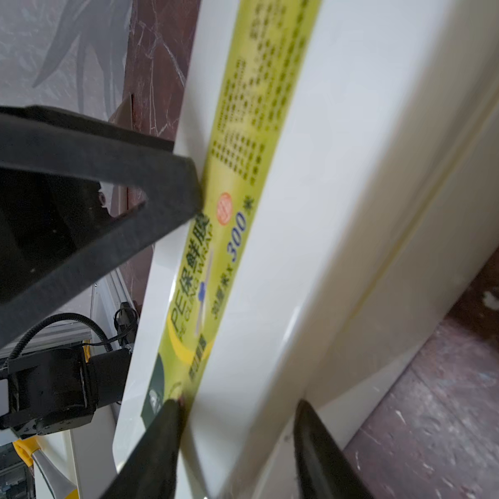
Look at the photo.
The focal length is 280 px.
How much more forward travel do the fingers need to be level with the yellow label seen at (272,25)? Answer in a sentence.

Only counting the approach direction, the yellow label seen at (272,25) is forward of the fingertip plane by 1.3 cm.

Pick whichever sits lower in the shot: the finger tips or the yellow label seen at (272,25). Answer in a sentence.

The finger tips are lower in the shot.

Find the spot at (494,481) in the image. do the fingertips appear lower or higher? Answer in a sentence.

In the image, the fingertips appear higher than the spot at (494,481).

